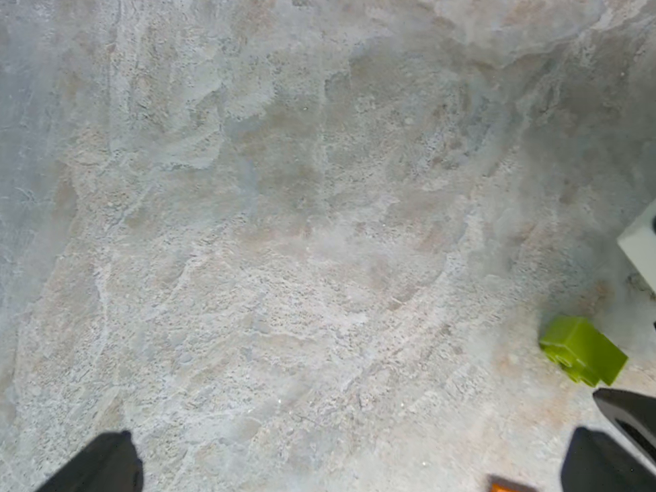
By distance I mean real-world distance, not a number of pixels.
Determine the distance from the spot at [11, 71] to the spot at [151, 406].
Roughly 8.8 in
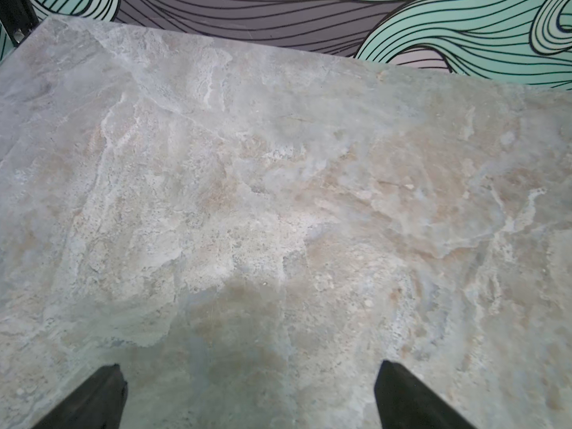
Determine the distance from the spot at [10, 216] to the spot at [356, 60].
Roughly 15.7 in
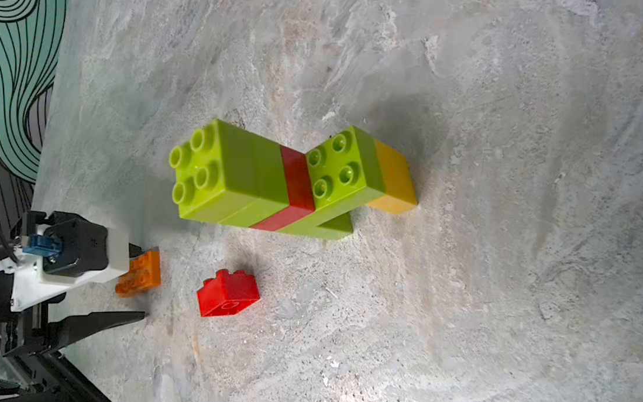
Determine the distance from the spot at [589, 234] to the spot at [551, 224].
Roughly 0.6 in
